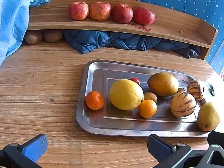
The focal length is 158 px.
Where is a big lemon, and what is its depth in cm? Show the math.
Position in the image: (125, 94)
Endpoints: (110, 87), (141, 102)
Apparent size = √((141 - 110)² + (102 - 87)²) = 34 px
Physical size ≈ 6.1 cm
Depth = focal length · physical size / apparent size = 158 · 6.1 / 34 = 28.3 cm
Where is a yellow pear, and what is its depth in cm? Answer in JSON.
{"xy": [208, 117], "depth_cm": 24.3}
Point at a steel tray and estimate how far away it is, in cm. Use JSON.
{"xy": [94, 77], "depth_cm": 35.3}
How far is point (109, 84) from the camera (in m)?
0.344
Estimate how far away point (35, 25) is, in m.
0.394
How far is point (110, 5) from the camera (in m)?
0.449
